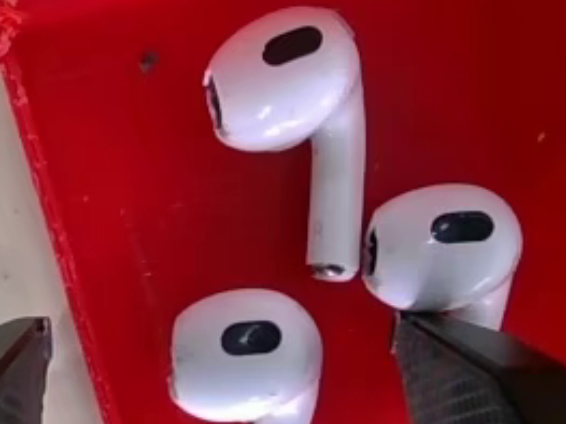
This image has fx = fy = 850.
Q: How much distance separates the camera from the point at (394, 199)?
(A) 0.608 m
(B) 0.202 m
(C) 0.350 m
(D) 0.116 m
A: D
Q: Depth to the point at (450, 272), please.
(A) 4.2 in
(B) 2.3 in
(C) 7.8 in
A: A
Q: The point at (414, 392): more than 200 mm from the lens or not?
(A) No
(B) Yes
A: A
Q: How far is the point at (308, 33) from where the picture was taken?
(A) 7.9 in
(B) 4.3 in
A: B
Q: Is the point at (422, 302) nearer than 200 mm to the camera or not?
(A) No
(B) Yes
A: B
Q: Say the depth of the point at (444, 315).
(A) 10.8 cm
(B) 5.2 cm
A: A
